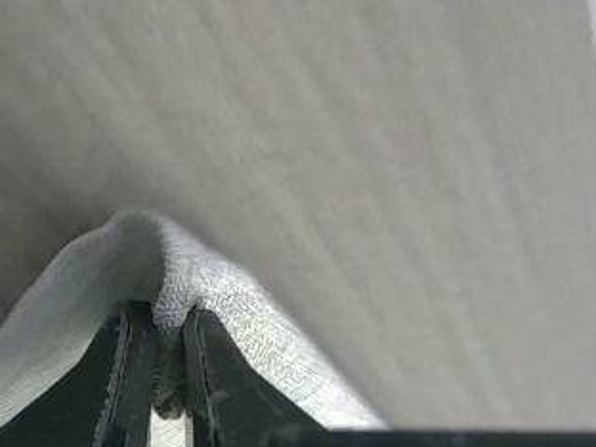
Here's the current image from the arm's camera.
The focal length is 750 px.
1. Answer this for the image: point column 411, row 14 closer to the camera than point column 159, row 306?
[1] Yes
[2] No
2
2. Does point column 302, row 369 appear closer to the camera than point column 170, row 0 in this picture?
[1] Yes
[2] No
2
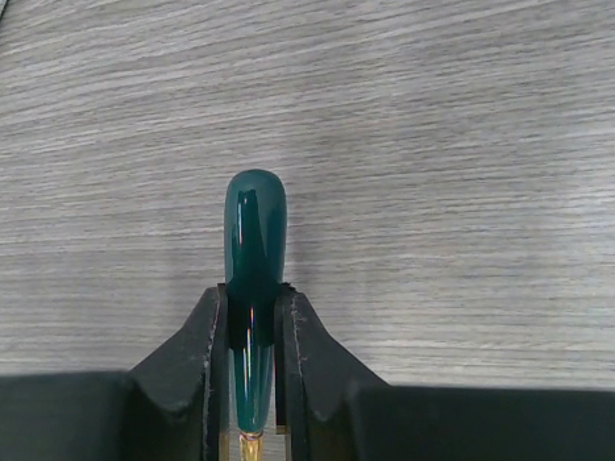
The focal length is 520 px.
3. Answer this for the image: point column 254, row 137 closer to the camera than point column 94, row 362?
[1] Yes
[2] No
1
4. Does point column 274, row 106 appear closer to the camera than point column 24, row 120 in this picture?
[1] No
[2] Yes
2
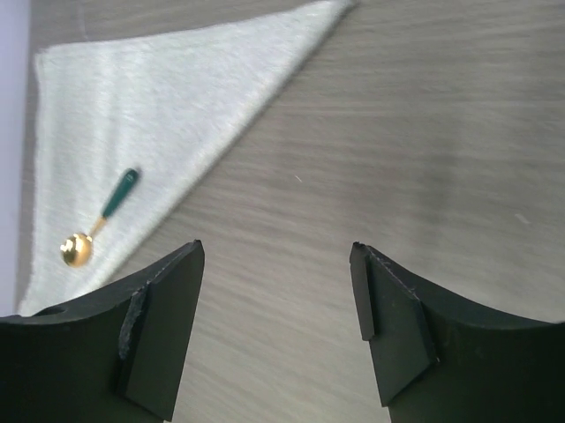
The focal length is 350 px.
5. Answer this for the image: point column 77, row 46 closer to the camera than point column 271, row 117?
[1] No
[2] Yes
1
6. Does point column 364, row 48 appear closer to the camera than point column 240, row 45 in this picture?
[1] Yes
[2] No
1
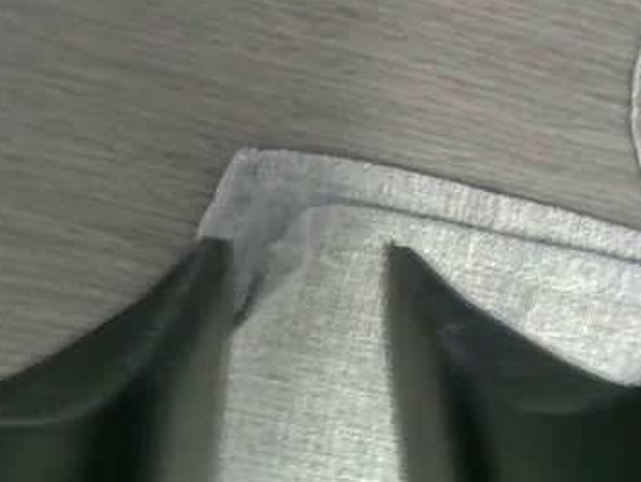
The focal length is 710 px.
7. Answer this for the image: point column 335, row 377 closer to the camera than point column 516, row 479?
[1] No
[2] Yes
1
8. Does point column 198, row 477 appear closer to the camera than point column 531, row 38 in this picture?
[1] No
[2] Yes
2
